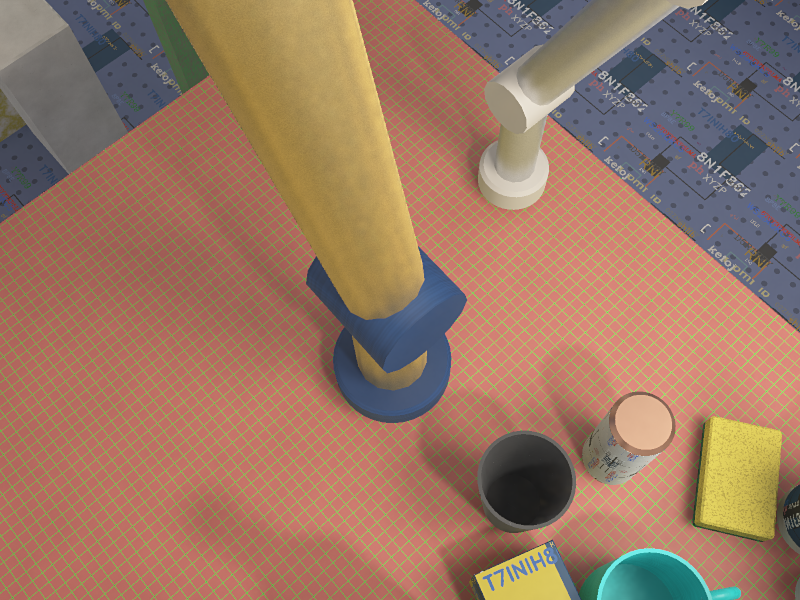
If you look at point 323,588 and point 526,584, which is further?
point 323,588

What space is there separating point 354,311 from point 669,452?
0.367 metres

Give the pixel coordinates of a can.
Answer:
[628,438]

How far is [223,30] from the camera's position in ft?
0.990

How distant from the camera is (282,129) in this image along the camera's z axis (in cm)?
36.8

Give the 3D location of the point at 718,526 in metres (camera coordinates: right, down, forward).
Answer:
(0.282, 0.200, 0.774)

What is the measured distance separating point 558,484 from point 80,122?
1410mm

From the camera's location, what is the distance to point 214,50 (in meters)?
0.317

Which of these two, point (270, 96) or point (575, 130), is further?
point (575, 130)

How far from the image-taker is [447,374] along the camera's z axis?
824 millimetres

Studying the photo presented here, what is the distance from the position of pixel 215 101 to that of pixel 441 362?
407mm

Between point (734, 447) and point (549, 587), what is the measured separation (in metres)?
0.226

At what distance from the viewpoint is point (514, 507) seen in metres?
0.804

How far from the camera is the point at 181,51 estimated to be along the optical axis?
5.541ft

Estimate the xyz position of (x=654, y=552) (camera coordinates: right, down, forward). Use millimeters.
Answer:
(202, 201, 695)

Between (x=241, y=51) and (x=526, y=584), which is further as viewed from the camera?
(x=526, y=584)

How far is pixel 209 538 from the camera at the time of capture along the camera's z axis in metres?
0.802

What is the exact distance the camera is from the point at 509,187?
0.895m
